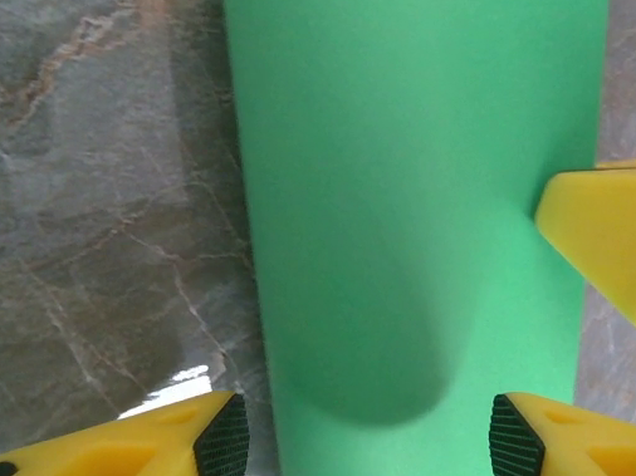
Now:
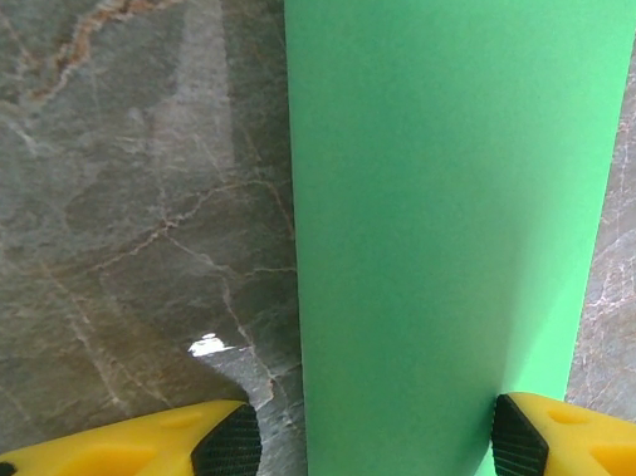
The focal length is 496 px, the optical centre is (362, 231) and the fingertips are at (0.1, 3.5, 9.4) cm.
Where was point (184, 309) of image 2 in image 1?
[142, 294]
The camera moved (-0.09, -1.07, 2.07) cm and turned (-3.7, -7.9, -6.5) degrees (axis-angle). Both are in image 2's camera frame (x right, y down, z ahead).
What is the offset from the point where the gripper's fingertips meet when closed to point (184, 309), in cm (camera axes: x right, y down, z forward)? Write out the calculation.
Same point in image 1: (142, 294)
Lens distortion: small
With the camera's turn undone = (142, 294) rotated by (3.7, 7.9, 6.5) degrees = (217, 239)
Parallax in y = 239 - 309 = -70 px
Pixels from centre = 239 - 231 = 8 px
Depth = (focal length × move down - pixels from centre × move ahead) / parallax = (496 × (-1.07) - 8 × 2.07) / (-70) = (-530.72 - 16.56) / (-70) = -547.28 / (-70) = 7.8 cm
Right of the camera = (x - centre x) × depth / focal length = (184 - 362) × 7.8 / 496 = -2.8 cm
Down from the camera = (y - centre y) × depth / focal length = (309 - 231) × 7.8 / 496 = 1.2 cm
From the fingertips = (right, down, depth) - fingertips = (-2.8, 1.2, 7.8) - (0.1, 3.5, 9.4) = (-2.9, -2.3, -1.6) cm
Would closing now pinch that exact spot? no
